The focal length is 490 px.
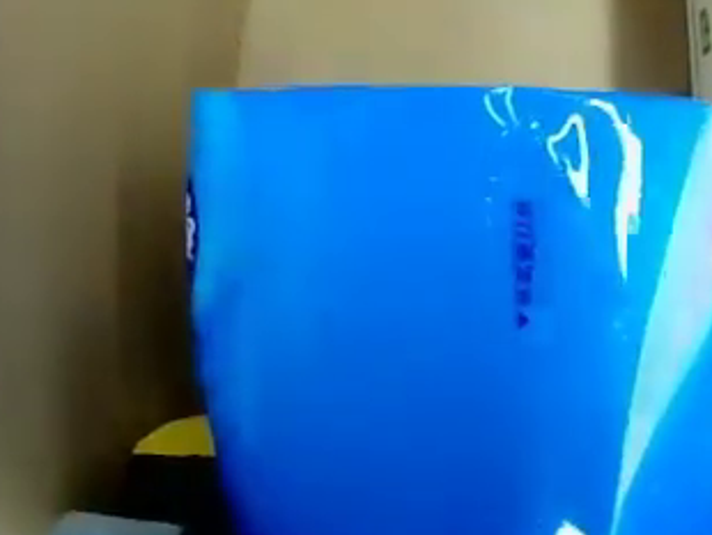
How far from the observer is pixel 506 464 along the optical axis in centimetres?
5.7

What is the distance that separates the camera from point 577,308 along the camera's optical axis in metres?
0.054

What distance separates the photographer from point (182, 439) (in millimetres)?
100

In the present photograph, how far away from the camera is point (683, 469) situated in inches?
2.07

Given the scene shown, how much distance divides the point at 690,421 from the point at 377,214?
50mm

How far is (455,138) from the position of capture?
0.177ft

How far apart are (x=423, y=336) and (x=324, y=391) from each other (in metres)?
0.015

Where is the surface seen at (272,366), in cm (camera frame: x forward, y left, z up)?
(6.3, 1.1, -1.3)

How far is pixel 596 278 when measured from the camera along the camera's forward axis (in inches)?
2.09

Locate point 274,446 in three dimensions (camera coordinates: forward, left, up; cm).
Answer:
(6.5, 1.3, -2.5)

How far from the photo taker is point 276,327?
62 mm

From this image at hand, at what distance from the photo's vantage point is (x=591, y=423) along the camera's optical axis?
2.14 inches

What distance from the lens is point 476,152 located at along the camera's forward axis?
0.054 meters

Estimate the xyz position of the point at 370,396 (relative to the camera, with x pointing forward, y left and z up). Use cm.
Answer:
(6.1, -0.1, -1.6)

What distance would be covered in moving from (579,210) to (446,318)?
21mm

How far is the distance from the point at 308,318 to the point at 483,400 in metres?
0.024
